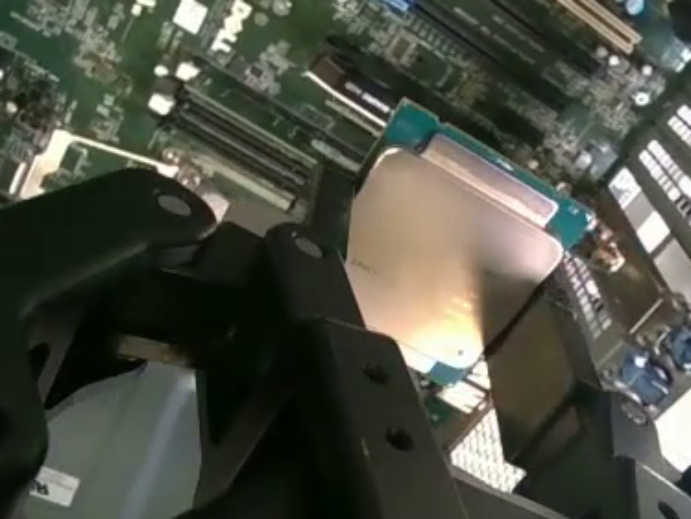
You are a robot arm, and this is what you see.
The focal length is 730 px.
If I'm looking through this camera, how far away is pixel (446, 84)? No need to be exact. ~35 cm
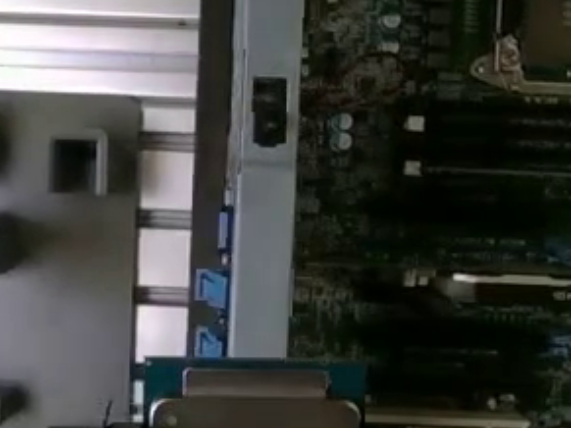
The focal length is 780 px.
If I'm looking through this camera, how far away is pixel (291, 211)? No need to be exact. ~22 cm
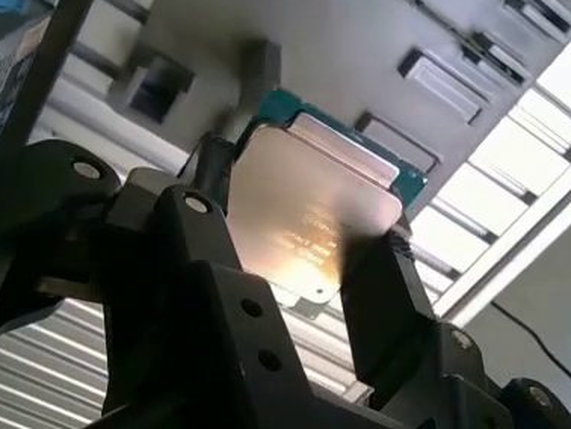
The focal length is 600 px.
If I'm looking through this camera, how far away is pixel (256, 248)? No need to be exact. ~15 cm
